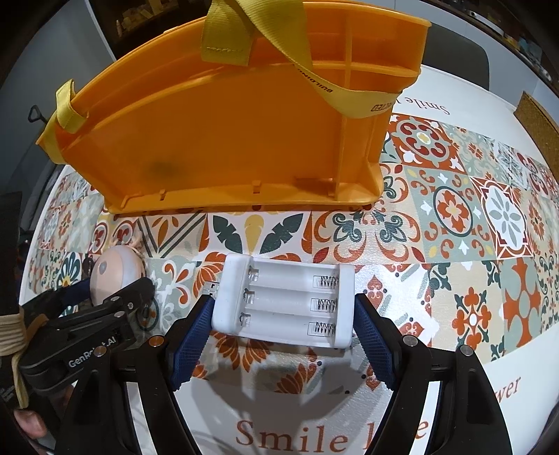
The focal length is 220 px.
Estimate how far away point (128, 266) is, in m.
0.145
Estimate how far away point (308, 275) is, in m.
0.120
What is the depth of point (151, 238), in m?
0.183
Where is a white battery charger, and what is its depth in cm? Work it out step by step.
Position in the image: (283, 301)
Edge pixels: (280, 342), (287, 261)
Size in the image = √((287 - 280)² + (342 - 261)²) = 81 px
Physical size ≈ 4.6 cm
Depth = focal length × physical size / size in the image = 220 × 4.6 / 81 = 12.5 cm
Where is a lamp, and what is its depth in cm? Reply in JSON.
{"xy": [117, 273], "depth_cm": 13.8}
